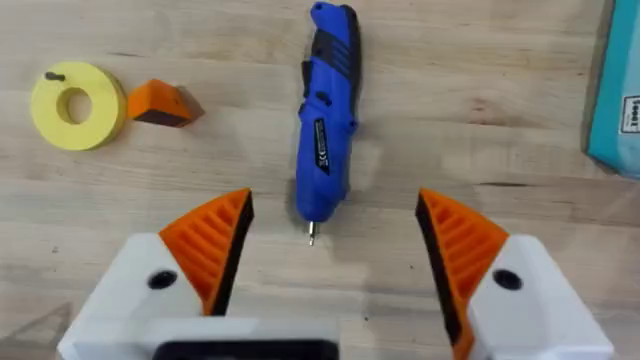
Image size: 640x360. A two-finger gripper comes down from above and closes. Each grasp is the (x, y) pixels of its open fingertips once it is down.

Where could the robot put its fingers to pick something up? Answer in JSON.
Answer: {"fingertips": [[81, 104], [88, 54]]}

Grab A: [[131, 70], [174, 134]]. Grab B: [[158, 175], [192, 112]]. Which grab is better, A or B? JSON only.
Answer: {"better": "A", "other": "misses"}

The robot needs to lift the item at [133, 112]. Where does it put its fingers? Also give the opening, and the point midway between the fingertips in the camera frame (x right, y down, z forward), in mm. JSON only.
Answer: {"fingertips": [[115, 106], [193, 100]], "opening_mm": 69, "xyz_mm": [-147, -62, 317]}

